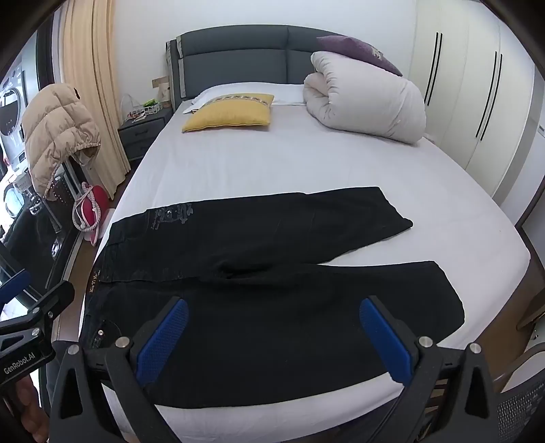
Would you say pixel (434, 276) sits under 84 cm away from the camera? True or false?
true
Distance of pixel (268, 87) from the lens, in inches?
approx. 59.2 in
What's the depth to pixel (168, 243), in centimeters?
approx. 42.8 cm
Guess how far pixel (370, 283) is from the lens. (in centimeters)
approx. 37.8 cm
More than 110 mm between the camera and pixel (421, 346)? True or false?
false
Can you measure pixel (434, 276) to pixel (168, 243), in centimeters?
approx. 62.0 cm
